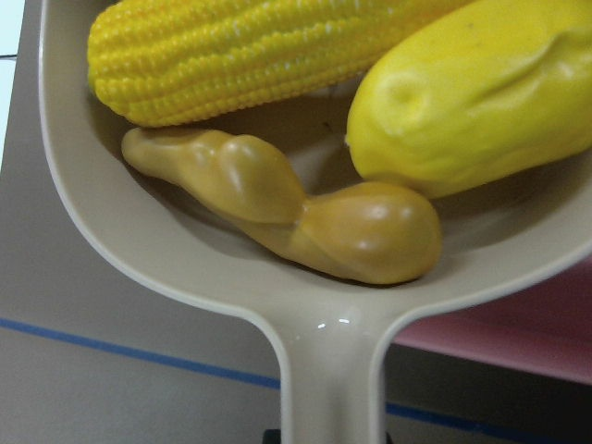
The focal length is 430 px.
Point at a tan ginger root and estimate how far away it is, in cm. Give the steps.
Position in the image: (296, 213)
Opposite edges: (122, 147), (440, 255)
Size in pixels = √((440 - 122)² + (255 - 147)²) = 336 px
Real size ≈ 12.2 cm
Depth = focal length × real size / size in pixels = 430 × 12.2 / 336 = 15.6 cm
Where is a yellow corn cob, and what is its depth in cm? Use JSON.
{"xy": [260, 51], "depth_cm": 13.7}
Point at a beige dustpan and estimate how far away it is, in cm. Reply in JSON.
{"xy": [166, 267], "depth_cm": 14.0}
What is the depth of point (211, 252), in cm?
15.8
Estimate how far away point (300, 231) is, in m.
0.144
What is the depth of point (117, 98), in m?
0.151
